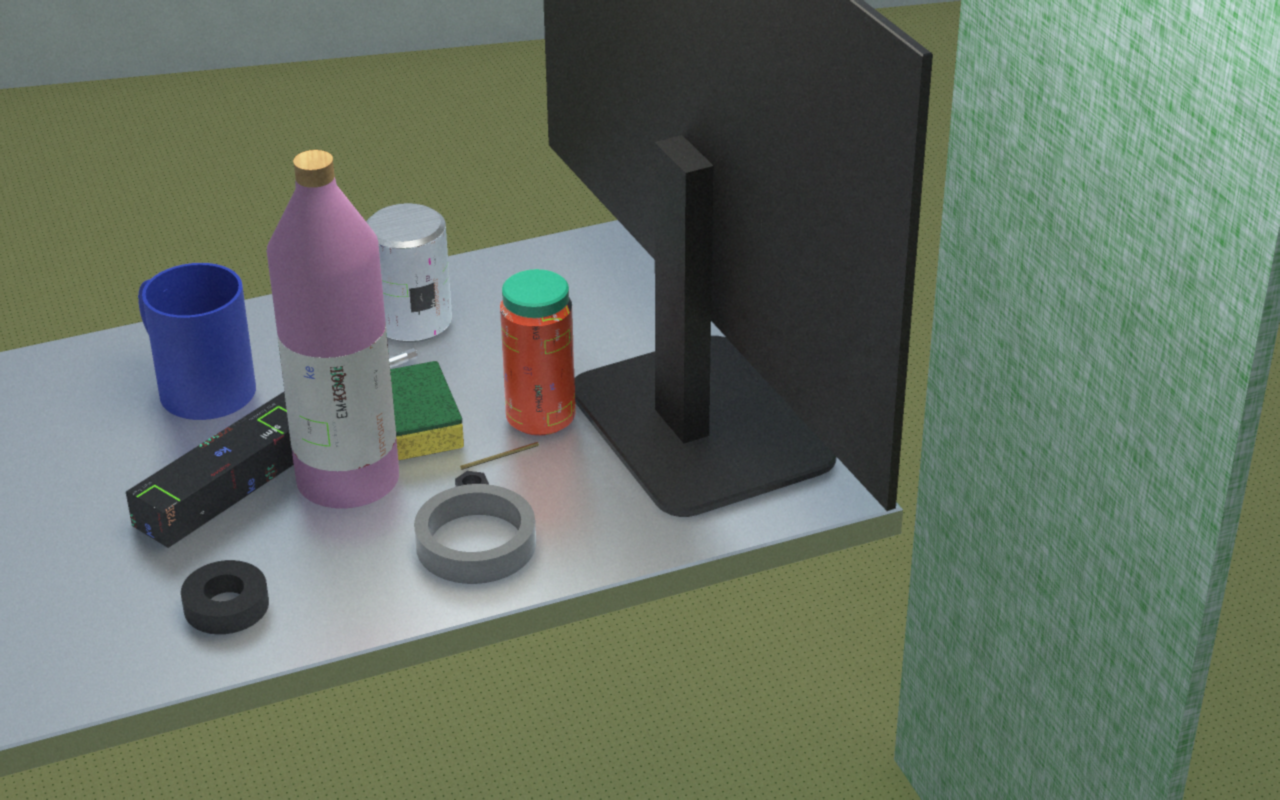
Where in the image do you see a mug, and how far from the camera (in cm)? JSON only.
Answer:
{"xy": [199, 345], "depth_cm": 188.7}

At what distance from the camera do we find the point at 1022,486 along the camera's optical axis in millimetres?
2340

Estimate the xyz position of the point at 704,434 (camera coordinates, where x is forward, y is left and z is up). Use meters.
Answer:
(1.891, -0.056, -0.030)

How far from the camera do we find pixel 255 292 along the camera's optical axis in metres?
3.775

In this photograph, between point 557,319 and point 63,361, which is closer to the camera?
point 557,319

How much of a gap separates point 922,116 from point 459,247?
2.513 metres

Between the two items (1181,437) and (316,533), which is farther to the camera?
(1181,437)

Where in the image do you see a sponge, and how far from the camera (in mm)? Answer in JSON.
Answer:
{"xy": [424, 411], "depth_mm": 1887}

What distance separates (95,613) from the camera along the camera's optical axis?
5.674 feet

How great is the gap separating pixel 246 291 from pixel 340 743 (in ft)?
3.687

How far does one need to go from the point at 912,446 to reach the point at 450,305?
150.8cm

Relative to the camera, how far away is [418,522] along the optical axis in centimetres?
178.0

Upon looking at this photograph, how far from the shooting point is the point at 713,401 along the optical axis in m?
1.935

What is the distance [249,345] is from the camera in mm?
1939

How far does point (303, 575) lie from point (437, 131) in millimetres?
2550

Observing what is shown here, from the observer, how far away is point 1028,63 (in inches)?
83.56

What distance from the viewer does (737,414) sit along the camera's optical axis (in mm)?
1919

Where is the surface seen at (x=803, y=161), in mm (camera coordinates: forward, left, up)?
(1592, -119, 174)
